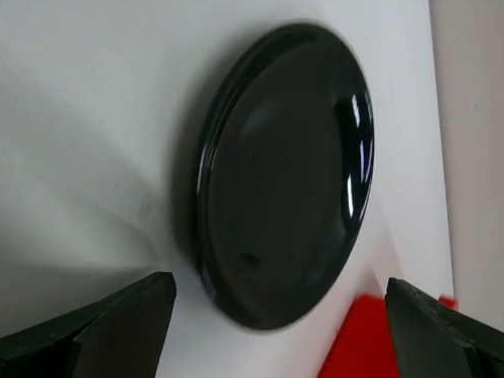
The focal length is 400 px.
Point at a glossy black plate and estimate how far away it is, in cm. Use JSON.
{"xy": [286, 153], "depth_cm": 18.9}
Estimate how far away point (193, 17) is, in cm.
13.8
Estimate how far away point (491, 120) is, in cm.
38.7
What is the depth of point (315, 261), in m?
0.234
